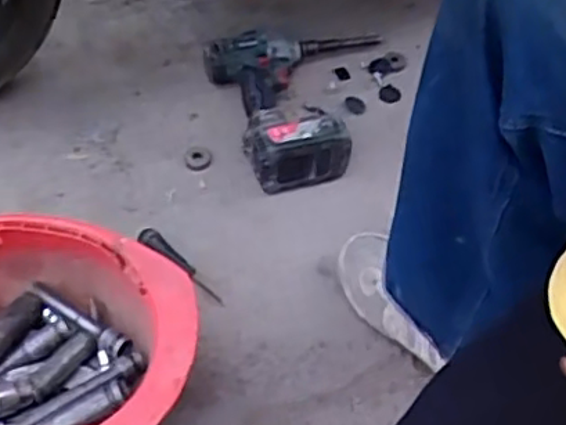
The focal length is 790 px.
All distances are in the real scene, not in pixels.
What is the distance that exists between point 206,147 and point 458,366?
2.002 feet

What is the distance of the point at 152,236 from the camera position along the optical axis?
34.35 inches

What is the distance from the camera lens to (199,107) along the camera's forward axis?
3.338 feet

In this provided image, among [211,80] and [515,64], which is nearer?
[515,64]

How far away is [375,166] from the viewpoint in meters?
0.952

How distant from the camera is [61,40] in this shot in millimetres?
1039

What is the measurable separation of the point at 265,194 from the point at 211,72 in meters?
0.202

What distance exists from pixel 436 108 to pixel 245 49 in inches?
18.08

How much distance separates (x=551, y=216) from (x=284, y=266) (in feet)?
1.339

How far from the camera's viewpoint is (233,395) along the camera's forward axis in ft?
2.609

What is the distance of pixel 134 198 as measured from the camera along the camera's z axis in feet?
3.042

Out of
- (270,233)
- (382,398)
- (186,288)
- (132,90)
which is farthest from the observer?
(132,90)

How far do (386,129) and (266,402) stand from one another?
393mm

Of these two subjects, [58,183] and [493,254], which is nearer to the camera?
[493,254]

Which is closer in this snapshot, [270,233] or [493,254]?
[493,254]

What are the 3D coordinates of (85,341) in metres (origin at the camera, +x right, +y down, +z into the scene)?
(-0.186, 0.121, 0.745)

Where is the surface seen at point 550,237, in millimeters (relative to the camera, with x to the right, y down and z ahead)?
(183, 17, 542)

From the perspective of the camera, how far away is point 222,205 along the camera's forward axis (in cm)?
93.5

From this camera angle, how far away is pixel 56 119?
0.964 metres

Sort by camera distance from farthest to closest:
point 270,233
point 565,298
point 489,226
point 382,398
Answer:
point 270,233 > point 382,398 > point 489,226 > point 565,298

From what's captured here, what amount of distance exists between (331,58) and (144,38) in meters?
0.261

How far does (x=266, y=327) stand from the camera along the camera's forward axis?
840 millimetres

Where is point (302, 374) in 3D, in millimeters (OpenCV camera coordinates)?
(20, 166, 813)
